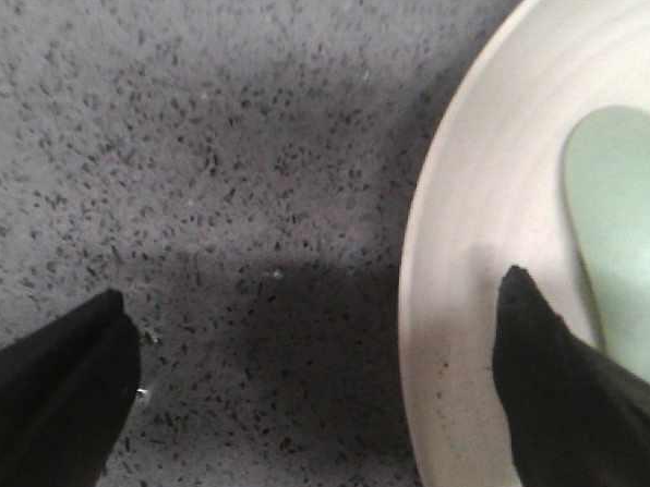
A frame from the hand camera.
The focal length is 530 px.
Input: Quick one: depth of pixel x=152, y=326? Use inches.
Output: Around 5.8 inches.
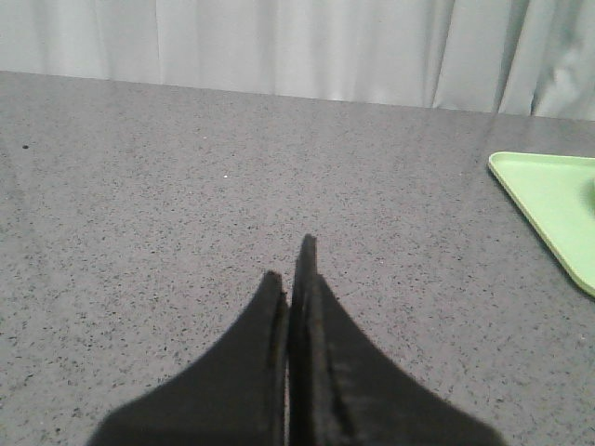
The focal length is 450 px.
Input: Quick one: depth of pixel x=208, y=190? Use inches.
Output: Around 18.8 inches.
